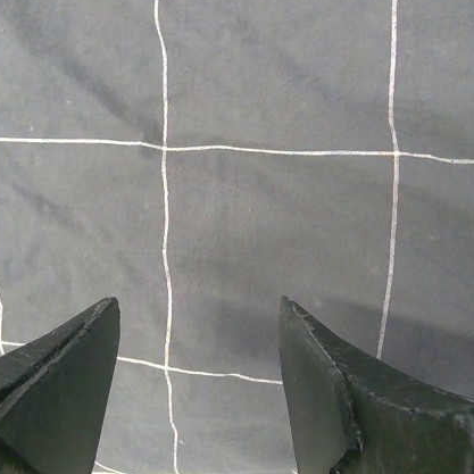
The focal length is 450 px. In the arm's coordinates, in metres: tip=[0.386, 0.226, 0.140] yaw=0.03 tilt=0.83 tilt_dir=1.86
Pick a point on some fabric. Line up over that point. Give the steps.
Fabric: pixel (199, 309)
Where the gripper would land: (227, 291)
Gap right in the image ~ -0.012 m
Gap up in the image ~ -0.009 m
Image right, in the arm's axes = (cos(yaw), sin(yaw)) = (cos(0.03), sin(0.03)) = (1.000, 0.030)
Image up, in the arm's axes = (-sin(yaw), cos(yaw)) = (-0.030, 1.000)
Move = gap right * image right + gap up * image up = -0.012 * (1.000, 0.030) + (-0.009) * (-0.030, 1.000) = (-0.012, -0.009) m
Target = tip + move = (0.386, 0.226) + (-0.012, -0.009) = (0.374, 0.217) m
Length of the move = sqrt((-0.012)**2 + (-0.009)**2) = 0.015 m
Already lined up (within 0.02 m)? 0.015 < 0.02, so yes
